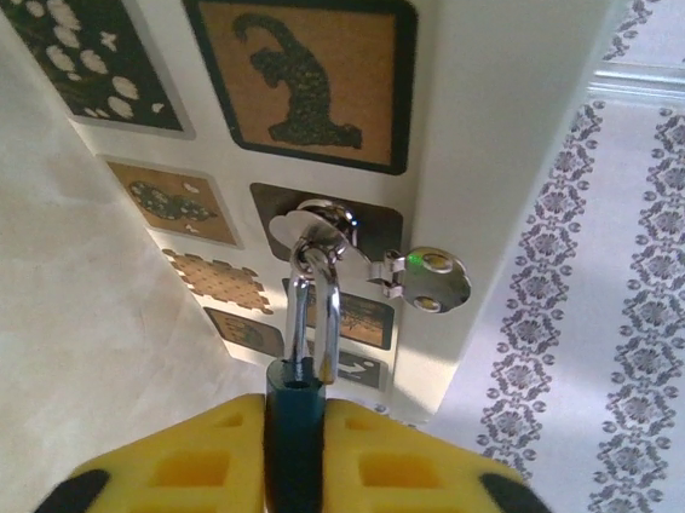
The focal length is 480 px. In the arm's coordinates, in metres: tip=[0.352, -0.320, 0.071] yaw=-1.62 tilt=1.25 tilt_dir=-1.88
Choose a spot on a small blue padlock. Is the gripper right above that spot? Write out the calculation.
Small blue padlock: pixel (295, 451)
Spot straight below the gripper: (70, 349)
Error right in the picture: about -0.010 m (measured parallel to the ground, though from here the point appears right of the landing spot)
Error up in the picture: about 0.008 m (measured parallel to the ground, though from here the point appears below the landing spot)
Picture right, in the arm's axes = (cos(yaw), sin(yaw)) = (cos(-1.62), sin(-1.62)) = (-0.049, -0.999)
Picture up, in the arm's axes = (-sin(yaw), cos(yaw)) = (0.999, -0.049)
Move = error right * picture right + error up * picture up = -0.010 * (-0.049, -0.999) + 0.008 * (0.999, -0.049) = (0.008, 0.010) m
Goal = tip + move = (0.352, -0.320) + (0.008, 0.010) = (0.360, -0.310) m
Length of the move = sqrt(0.008^2 + 0.010^2) = 0.013 m
Lined up (within 0.02 m)? 0.013 < 0.02, so yes
